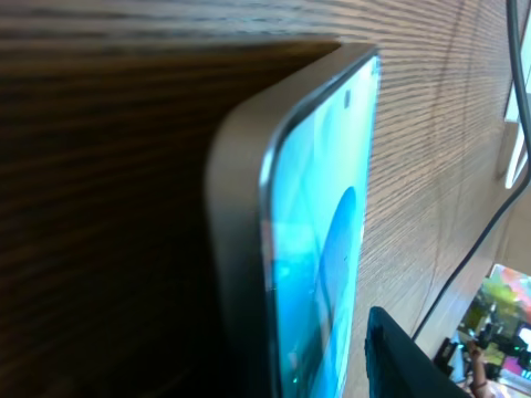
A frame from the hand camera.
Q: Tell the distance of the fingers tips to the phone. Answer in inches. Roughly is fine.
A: Approximately 2 inches
